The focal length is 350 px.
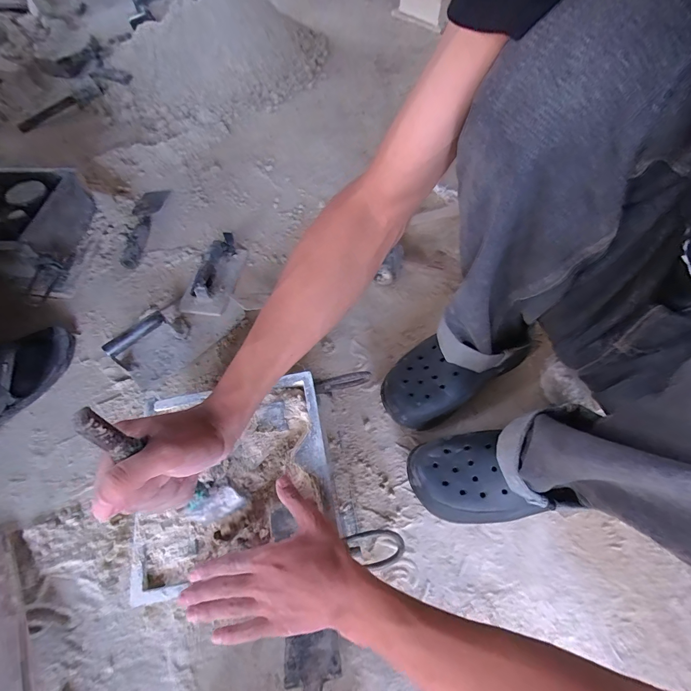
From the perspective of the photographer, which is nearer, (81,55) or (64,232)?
(64,232)

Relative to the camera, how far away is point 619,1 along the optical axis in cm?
15.3

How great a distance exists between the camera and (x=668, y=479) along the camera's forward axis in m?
0.17

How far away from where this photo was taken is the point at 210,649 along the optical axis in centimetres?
45.4

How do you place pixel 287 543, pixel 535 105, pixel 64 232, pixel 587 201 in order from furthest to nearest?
1. pixel 64 232
2. pixel 287 543
3. pixel 587 201
4. pixel 535 105

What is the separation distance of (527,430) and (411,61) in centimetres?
140.9

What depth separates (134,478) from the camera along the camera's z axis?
228mm

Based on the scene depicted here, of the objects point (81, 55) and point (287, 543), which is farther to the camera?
point (81, 55)

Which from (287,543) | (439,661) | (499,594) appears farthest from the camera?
(499,594)

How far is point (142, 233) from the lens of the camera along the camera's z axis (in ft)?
2.52

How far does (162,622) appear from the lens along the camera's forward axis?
1.528ft

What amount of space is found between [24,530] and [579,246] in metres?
0.77

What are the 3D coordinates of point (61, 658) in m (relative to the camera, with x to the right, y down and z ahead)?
(-0.364, 0.400, 0.449)

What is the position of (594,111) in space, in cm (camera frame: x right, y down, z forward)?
(12.1, -11.4, 17.0)

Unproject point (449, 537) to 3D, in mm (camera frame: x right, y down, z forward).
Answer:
(147, 271, 495)

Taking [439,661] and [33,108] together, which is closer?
[439,661]

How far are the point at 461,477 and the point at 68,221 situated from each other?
87.8 cm

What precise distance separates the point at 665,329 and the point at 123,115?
52.33 inches

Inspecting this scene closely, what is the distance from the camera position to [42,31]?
1190mm

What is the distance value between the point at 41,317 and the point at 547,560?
924 mm

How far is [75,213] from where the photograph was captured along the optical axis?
73.0cm

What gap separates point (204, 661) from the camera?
0.45 meters

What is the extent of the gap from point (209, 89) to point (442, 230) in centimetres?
83.7
